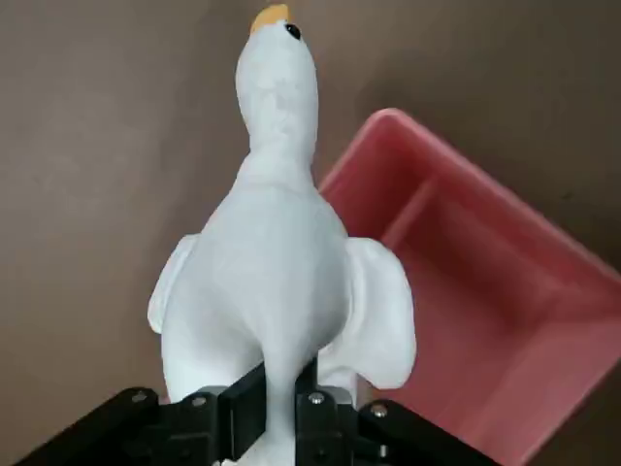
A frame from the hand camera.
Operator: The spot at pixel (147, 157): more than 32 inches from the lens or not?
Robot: No.
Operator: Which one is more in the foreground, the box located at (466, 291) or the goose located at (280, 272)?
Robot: goose
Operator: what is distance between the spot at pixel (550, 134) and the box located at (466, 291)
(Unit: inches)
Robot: 6.5
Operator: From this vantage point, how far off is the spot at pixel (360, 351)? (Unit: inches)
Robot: 6.3
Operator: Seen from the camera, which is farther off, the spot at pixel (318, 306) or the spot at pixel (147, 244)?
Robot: spot at pixel (147, 244)
